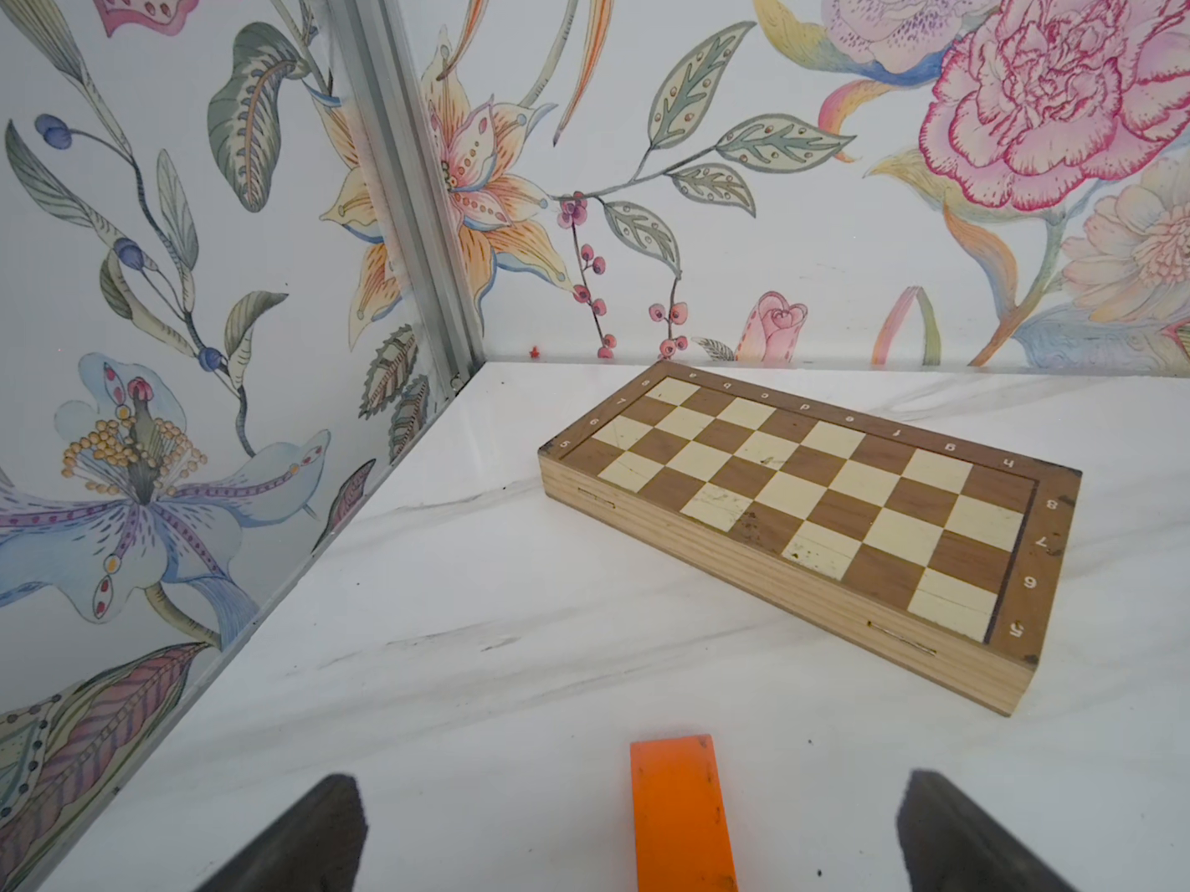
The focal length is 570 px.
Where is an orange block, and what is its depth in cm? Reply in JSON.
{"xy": [684, 868], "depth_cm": 16.6}
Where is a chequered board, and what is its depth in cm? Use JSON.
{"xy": [804, 506], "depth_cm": 25.9}
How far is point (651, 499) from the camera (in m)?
0.27
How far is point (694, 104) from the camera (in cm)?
38.9
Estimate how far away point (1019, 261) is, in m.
0.40
